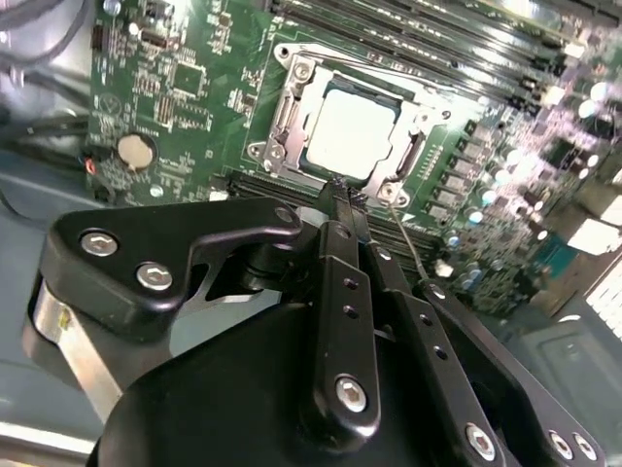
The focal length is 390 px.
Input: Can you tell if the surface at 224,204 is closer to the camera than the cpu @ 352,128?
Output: Yes
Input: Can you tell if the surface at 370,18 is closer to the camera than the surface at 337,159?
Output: Yes
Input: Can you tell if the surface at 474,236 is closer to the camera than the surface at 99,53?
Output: No
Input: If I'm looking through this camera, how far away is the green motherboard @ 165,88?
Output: 8 in
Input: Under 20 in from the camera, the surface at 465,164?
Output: Yes
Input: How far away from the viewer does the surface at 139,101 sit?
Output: 8 in
